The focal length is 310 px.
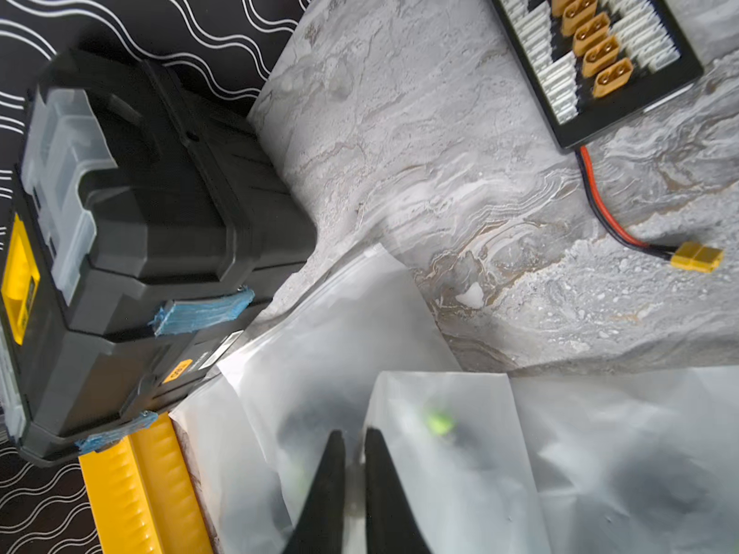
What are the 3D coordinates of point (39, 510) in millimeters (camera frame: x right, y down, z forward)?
(-658, 434, 599)

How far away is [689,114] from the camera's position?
185 mm

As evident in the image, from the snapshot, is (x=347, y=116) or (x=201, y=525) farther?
(x=201, y=525)

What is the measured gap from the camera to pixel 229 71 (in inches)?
13.25

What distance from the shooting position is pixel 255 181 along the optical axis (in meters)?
0.29

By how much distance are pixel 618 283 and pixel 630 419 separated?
84mm

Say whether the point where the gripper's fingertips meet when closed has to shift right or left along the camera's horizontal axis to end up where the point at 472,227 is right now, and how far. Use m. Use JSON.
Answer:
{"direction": "right", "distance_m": 0.084}

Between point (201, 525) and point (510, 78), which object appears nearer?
point (510, 78)

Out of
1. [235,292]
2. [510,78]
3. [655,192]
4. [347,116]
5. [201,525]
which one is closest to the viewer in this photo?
[655,192]

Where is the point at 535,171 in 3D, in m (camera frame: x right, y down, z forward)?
(0.118, -0.071, 0.224)

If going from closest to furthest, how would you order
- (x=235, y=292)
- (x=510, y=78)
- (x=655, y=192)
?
(x=655, y=192)
(x=510, y=78)
(x=235, y=292)

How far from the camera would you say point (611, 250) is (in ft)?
0.68

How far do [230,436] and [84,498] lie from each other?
20.56 inches

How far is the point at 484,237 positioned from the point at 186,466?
1.876 feet

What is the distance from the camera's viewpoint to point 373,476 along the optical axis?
7.5cm

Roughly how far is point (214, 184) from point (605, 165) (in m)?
0.27

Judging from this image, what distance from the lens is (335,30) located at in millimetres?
296

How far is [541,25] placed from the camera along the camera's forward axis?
199mm

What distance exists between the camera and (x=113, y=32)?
256 mm

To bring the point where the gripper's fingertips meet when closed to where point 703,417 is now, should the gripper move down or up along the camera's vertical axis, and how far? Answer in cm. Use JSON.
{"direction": "down", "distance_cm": 2.9}

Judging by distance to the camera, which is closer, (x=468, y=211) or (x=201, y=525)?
(x=468, y=211)

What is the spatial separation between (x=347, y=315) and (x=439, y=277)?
10.2 cm

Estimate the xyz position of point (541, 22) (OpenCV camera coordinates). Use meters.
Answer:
(0.109, -0.152, 0.199)

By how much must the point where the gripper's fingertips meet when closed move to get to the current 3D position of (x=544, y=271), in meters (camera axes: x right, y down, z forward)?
(0.128, -0.053, 0.131)

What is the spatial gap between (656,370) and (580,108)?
16.0 cm

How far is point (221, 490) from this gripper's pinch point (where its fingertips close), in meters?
0.49

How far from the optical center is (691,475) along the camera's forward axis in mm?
199
